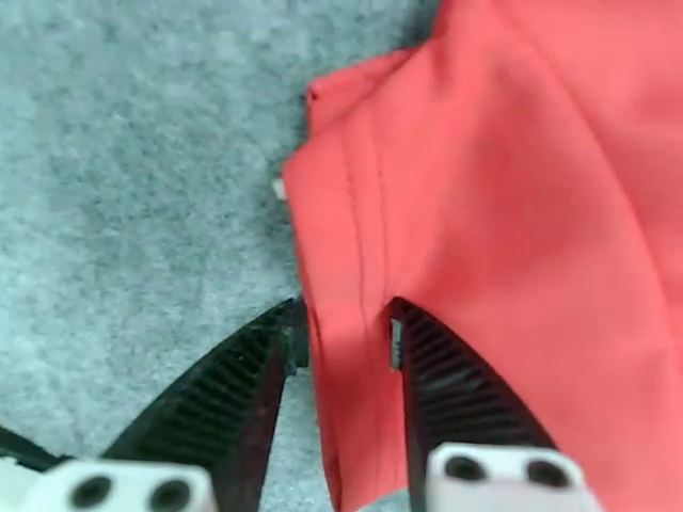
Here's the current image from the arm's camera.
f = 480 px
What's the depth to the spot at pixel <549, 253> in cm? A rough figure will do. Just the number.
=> 11
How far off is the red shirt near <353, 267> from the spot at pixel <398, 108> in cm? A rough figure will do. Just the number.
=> 4
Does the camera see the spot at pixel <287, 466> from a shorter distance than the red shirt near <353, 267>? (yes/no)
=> No.
